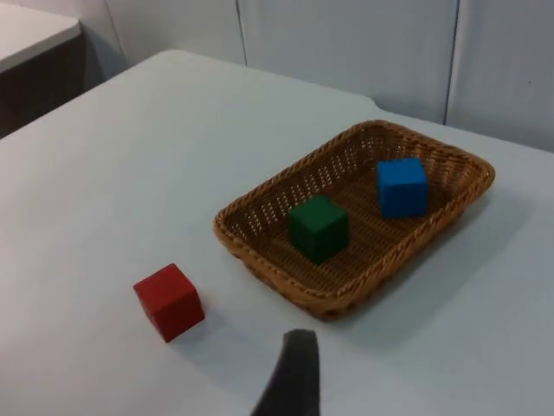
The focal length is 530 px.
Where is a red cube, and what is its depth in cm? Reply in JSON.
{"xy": [170, 301], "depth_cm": 52.3}
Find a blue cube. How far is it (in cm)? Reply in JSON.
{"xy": [402, 185], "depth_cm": 60.0}
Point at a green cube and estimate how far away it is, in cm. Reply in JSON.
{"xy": [318, 223], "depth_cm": 56.3}
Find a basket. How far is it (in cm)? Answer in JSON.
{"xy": [338, 171], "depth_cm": 68.3}
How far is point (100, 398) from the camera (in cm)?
50.3
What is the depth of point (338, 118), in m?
0.84
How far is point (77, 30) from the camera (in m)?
1.26
